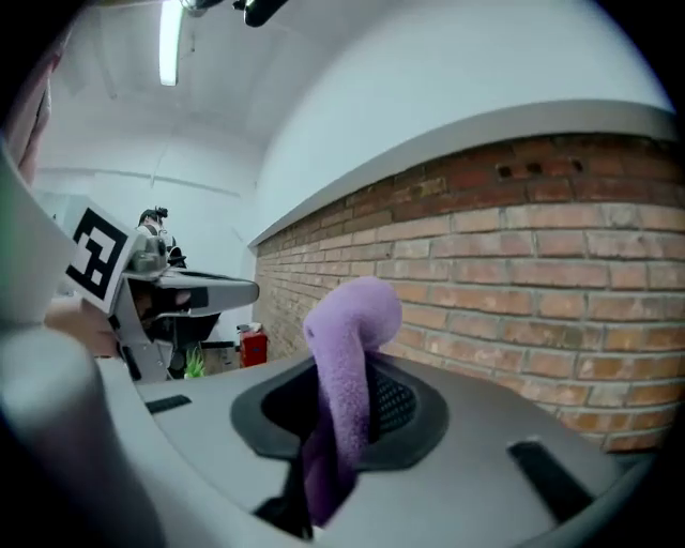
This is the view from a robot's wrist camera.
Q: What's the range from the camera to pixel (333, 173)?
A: 505 mm
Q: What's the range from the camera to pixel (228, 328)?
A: 1767 mm
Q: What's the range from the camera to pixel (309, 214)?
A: 913 mm
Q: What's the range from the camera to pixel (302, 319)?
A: 846 mm
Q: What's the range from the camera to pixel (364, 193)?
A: 584 mm
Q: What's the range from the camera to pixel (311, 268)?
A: 824 mm
